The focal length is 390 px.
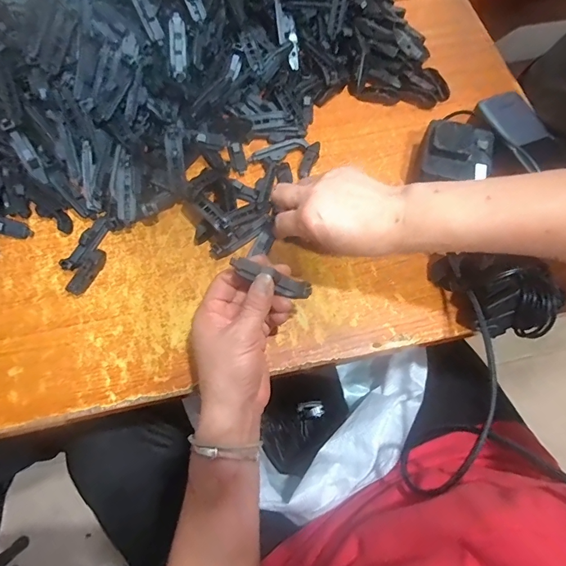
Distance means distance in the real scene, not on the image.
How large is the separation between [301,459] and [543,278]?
1.552ft

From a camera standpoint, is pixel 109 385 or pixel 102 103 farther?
pixel 102 103

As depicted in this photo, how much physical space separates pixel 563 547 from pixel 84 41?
597 mm

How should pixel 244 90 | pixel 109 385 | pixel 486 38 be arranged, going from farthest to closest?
1. pixel 486 38
2. pixel 244 90
3. pixel 109 385

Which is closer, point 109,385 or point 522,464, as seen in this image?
point 109,385

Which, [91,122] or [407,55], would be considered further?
[407,55]

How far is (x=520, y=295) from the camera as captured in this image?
33.9 centimetres

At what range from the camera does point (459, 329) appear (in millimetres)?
398

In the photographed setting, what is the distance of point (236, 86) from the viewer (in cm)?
47.7

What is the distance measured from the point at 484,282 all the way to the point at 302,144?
0.254 meters

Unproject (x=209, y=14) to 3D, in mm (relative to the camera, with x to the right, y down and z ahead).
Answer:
(-88, -323, 474)

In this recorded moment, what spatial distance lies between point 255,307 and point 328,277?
4.51 inches

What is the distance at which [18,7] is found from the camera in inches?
16.76

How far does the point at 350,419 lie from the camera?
1.552ft

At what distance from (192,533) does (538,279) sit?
349mm

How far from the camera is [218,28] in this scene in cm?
48.0

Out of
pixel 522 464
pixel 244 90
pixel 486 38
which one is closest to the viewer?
pixel 522 464

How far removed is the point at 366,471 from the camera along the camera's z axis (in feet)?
1.393

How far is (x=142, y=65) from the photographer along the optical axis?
0.433m

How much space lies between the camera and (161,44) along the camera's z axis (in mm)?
444

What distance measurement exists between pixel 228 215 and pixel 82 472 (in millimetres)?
347

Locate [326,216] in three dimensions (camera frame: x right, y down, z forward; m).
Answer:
(0.036, -0.056, 0.334)

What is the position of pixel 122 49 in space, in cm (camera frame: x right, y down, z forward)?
(-17.7, -25.6, 43.3)
